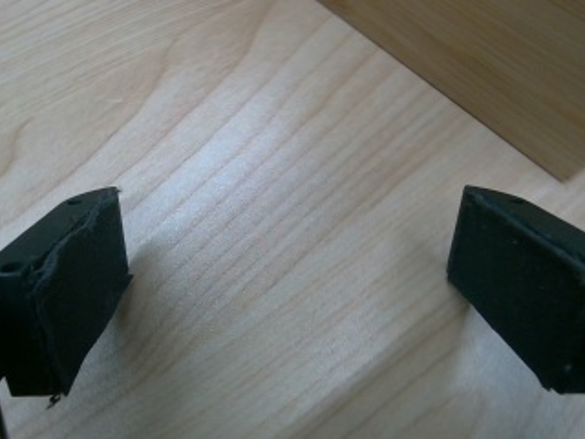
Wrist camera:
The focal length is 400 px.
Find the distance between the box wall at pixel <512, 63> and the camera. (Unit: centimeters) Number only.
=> 10.4
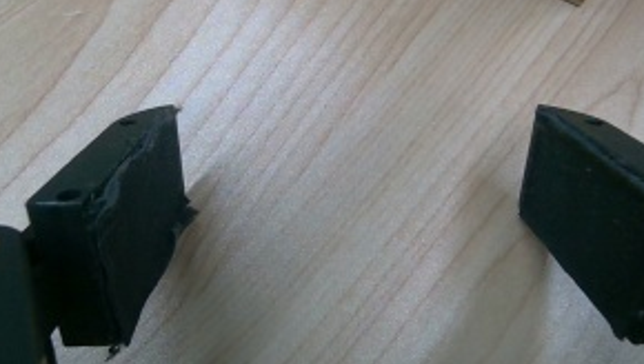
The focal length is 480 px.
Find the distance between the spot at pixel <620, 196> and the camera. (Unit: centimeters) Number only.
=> 6.4
